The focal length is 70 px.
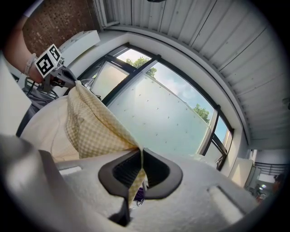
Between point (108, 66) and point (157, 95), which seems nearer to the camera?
point (157, 95)

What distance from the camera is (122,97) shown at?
1.02 m

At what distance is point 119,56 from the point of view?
1213mm

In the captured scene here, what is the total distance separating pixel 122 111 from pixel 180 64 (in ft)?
4.45

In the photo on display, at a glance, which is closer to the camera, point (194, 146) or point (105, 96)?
point (194, 146)

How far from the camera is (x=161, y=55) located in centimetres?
111.3

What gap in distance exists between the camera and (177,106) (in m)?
1.02

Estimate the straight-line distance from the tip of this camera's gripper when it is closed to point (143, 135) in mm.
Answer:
844

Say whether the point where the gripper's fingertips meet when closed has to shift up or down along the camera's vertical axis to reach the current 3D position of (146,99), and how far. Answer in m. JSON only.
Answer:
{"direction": "up", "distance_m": 0.297}

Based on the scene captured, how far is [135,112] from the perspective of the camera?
0.98 metres

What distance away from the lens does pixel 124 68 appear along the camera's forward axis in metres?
1.06

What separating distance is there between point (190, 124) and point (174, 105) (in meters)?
0.39

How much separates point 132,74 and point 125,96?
36.2cm

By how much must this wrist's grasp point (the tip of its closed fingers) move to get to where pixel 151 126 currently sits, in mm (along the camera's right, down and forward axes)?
(130, 109, 839)

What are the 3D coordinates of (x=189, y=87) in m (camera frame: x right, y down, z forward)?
(0.882, -0.521, 1.110)

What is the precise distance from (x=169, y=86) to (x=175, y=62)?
1.816 feet

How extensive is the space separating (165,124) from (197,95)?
0.87m

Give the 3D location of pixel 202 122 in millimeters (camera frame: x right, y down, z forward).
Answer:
(1060, 141, 984)

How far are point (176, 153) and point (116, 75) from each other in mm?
1683

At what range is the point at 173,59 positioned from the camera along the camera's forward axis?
1.04 meters

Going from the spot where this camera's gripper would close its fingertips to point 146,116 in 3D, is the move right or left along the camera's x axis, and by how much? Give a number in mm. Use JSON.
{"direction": "right", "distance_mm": 68}

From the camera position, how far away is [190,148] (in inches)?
35.19

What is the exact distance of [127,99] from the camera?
1012 mm

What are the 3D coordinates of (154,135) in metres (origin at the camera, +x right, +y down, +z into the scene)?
(0.160, 0.293, 0.921)
